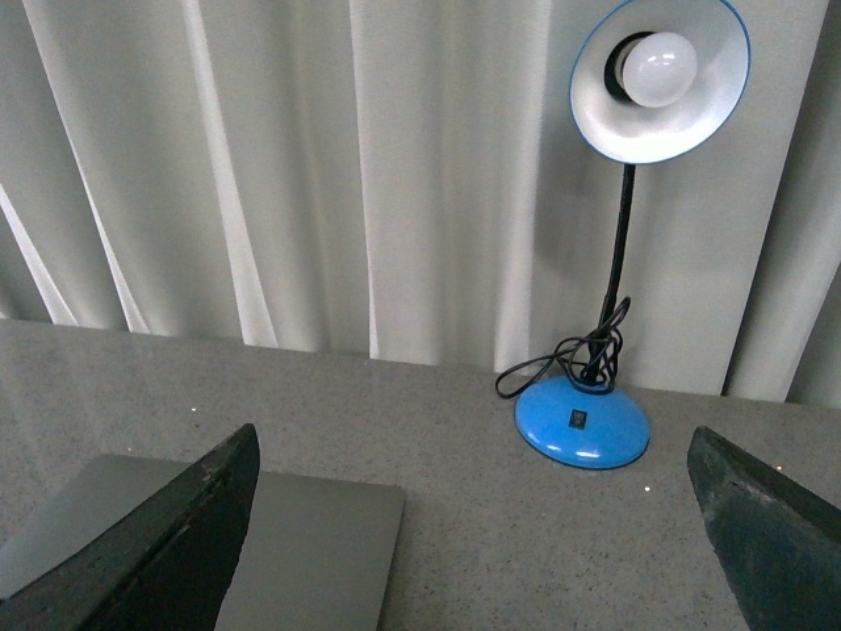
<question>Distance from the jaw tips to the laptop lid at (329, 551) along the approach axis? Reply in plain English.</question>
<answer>Measured along the approach axis, the fingertips are short of the laptop lid at (329, 551) by 19.4 cm.</answer>
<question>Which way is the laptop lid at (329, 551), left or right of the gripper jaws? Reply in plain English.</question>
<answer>Measured against the claw, the laptop lid at (329, 551) lies left.</answer>
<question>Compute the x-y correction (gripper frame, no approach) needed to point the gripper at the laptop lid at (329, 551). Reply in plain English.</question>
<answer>To center the laptop lid at (329, 551) on the tool axis, the gripper moves 8.3 cm to the left and 30.0 cm down.</answer>
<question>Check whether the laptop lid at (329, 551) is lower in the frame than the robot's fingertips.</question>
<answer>Yes.</answer>
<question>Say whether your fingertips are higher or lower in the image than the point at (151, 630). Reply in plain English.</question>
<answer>The fingertips are higher in the image.</answer>
